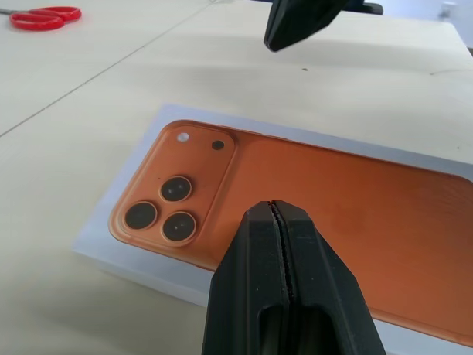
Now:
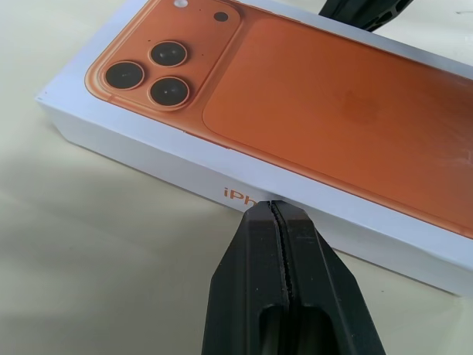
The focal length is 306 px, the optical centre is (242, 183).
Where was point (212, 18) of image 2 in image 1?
[210, 147]
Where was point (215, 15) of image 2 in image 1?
[212, 145]
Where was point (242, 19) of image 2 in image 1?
[236, 145]
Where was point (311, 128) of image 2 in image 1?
hidden
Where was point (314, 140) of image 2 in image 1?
hidden
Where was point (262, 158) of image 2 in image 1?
hidden
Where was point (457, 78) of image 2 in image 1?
[433, 169]
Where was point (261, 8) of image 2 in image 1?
[250, 130]
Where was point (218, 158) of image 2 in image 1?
hidden
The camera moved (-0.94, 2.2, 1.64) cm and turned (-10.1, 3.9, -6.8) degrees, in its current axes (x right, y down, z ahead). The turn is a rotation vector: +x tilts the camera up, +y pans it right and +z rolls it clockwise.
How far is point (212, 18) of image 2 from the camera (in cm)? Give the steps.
In image 1: (210, 147)
Lens distortion: small
With the camera's turn undone = (210, 147) rotated by (10.1, -3.9, 6.8) degrees = (195, 85)
Shift in y = 85 - 18 = 67 px
Pixels from centre = 85 - 183 = -98 px
Depth = (focal length * move down - pixels from centre * move ahead) / shift = (306 * 2.2 - (-98) * 1.64) / 67 = (673.2 - (-160.72)) / 67 = 833.92 / 67 = 12.4 cm
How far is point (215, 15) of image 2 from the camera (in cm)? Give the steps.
In image 1: (212, 145)
Lens distortion: small
With the camera's turn undone = (212, 145) rotated by (10.1, -3.9, 6.8) degrees = (197, 83)
Shift in y = 83 - 15 = 68 px
Pixels from centre = 83 - 183 = -100 px
Depth = (focal length * move down - pixels from centre * move ahead) / shift = (306 * 2.2 - (-100) * 1.64) / 68 = (673.2 - (-164)) / 68 = 837.2 / 68 = 12.3 cm
